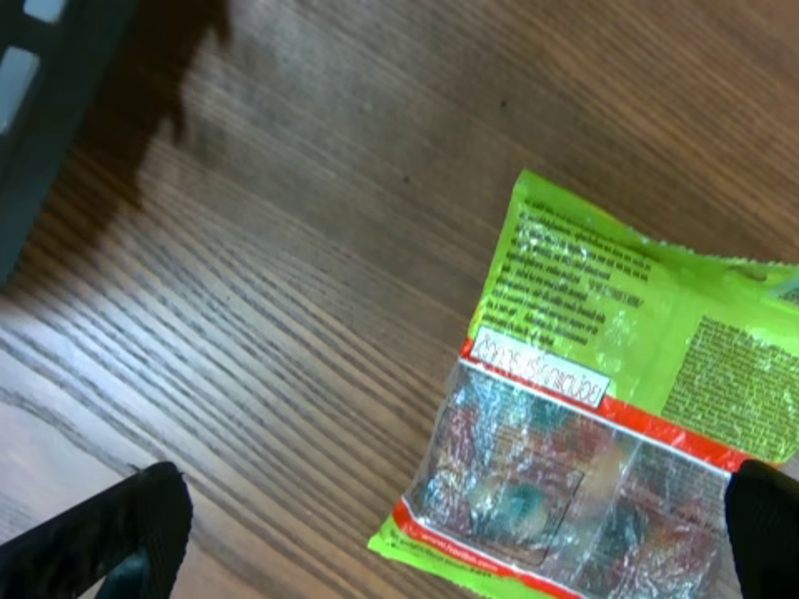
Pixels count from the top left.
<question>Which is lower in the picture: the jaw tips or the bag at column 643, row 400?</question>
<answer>The jaw tips.</answer>
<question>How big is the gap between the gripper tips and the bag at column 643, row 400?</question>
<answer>11.4 centimeters.</answer>
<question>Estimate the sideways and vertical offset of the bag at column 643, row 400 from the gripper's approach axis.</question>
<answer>6.4 centimeters right; 4.3 centimeters down.</answer>
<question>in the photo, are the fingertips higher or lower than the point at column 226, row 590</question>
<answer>Higher.</answer>
